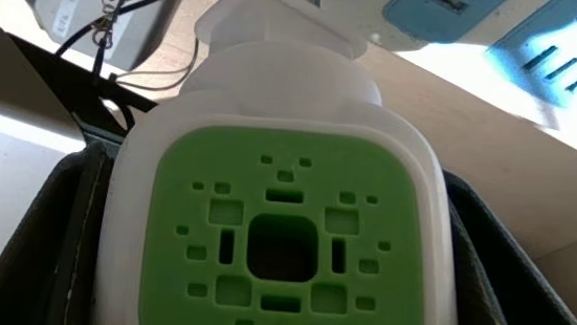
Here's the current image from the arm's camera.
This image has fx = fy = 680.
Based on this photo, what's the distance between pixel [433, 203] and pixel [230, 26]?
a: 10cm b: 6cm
b
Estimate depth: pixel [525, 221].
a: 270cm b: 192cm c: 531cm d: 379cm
b
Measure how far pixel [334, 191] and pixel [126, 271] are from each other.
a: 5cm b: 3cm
b
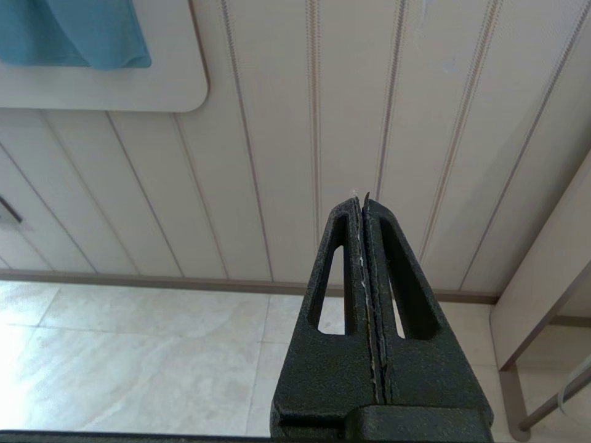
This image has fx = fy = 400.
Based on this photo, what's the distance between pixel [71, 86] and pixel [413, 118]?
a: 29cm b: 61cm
b
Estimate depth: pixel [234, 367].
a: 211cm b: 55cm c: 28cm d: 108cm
d
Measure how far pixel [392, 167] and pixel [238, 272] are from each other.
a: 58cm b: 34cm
a
